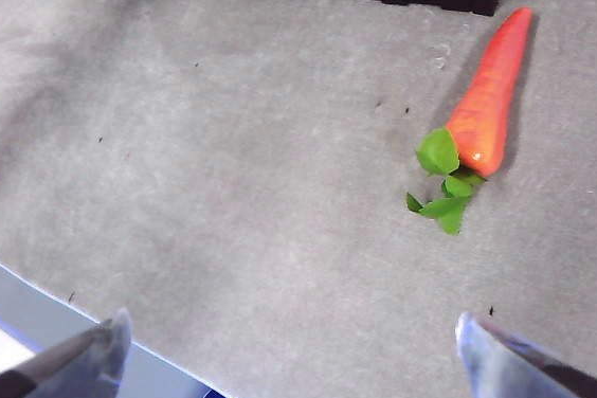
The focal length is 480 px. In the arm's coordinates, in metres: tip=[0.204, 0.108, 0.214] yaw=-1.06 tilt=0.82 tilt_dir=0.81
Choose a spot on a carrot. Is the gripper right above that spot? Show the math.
Carrot: at (485, 87)
Going straight down, the gripper lands at: (389, 391)
Error right in the picture ≈ 0.085 m
Error up in the picture ≈ 0.194 m
Picture right, in the arm's axes = (cos(yaw), sin(yaw)) = (cos(-1.06), sin(-1.06)) = (0.489, -0.872)
Picture up, in the arm's axes = (-sin(yaw), cos(yaw)) = (0.872, 0.489)
Move = error right × picture right + error up × picture up = 0.085 × (0.489, -0.872) + 0.194 × (0.872, 0.489) = (0.211, 0.021) m
Goal = tip + move = (0.204, 0.108) + (0.211, 0.021) = (0.415, 0.129) m
Distance to move = √(0.211² + 0.021²) = 0.212 m
Lined up (within 0.02 m)? 0.212 ≥ 0.02, so no
